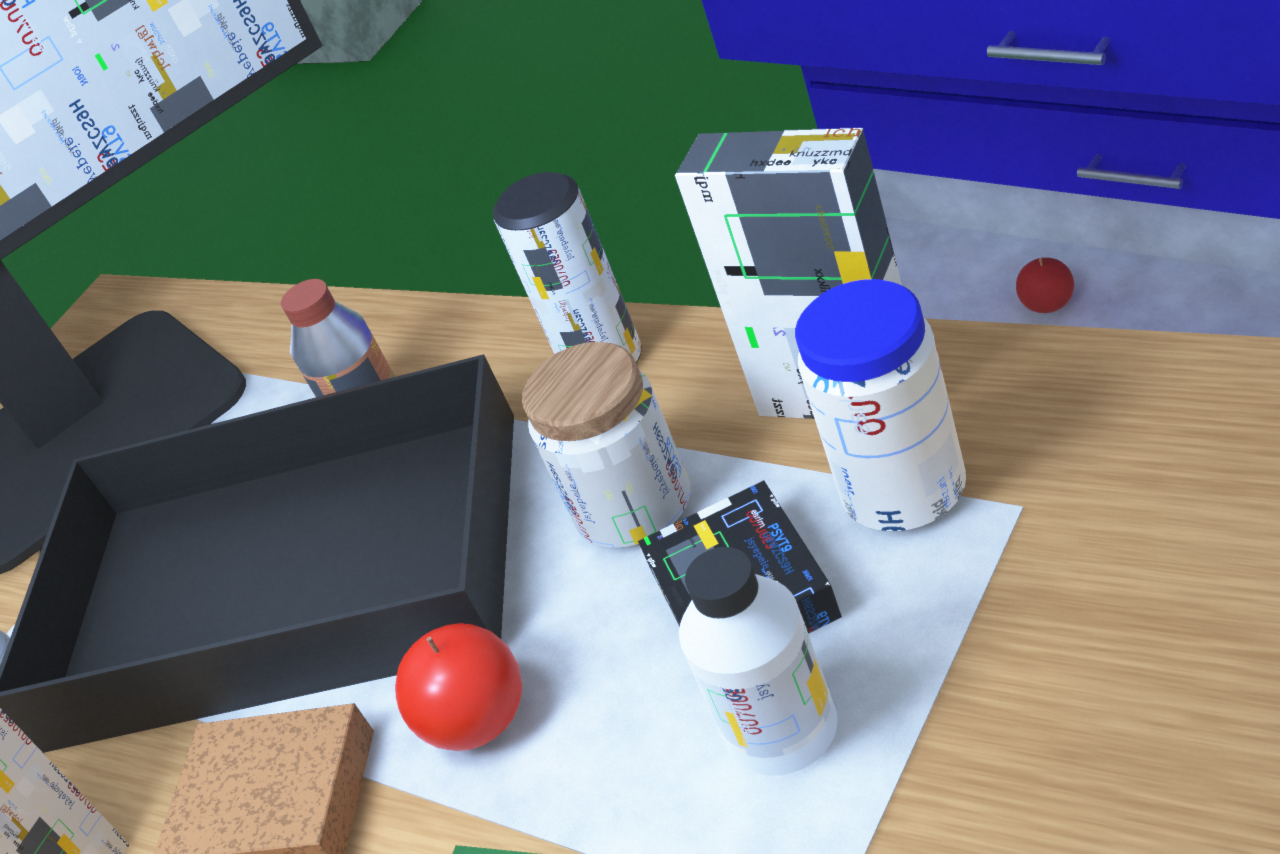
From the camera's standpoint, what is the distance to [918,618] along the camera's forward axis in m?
0.786

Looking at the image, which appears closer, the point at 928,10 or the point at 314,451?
the point at 314,451

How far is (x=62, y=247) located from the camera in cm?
304.9

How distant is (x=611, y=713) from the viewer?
0.801 metres

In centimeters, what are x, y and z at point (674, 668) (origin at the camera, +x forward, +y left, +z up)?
(81.0, -1.8, -12.4)

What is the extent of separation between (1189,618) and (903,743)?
0.481 feet

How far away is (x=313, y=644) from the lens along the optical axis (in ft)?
2.777

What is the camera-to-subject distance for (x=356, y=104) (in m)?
3.107

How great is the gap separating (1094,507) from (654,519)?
23.2 centimetres

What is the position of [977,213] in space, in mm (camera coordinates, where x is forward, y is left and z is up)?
(2007, -429, 271)

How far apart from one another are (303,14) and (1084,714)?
71.8 centimetres

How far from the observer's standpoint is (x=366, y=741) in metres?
0.830

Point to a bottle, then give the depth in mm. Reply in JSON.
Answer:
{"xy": [755, 665], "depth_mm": 691}

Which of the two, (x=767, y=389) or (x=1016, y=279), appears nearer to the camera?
(x=767, y=389)

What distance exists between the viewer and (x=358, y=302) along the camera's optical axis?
3.761 ft

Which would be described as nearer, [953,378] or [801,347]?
[801,347]

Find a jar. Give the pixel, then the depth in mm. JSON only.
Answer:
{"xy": [880, 404], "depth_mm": 762}

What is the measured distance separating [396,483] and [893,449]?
1.115 ft

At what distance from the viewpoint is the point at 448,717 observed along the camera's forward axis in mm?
775
